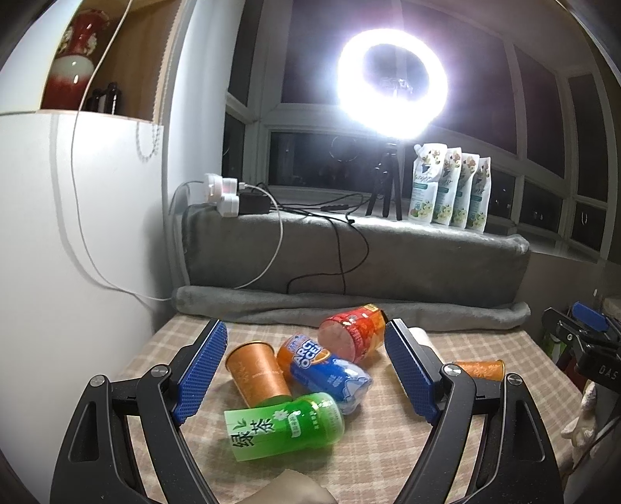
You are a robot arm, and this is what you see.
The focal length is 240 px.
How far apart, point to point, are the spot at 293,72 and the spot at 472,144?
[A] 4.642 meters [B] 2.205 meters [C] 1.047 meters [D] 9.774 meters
C
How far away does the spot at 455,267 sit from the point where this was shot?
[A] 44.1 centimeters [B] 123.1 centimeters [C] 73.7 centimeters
A
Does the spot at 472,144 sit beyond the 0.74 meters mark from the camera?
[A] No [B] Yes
B
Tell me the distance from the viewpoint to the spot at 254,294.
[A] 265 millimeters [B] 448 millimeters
B
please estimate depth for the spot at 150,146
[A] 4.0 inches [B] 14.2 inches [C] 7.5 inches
B
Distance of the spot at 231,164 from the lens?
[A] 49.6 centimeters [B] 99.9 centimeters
B
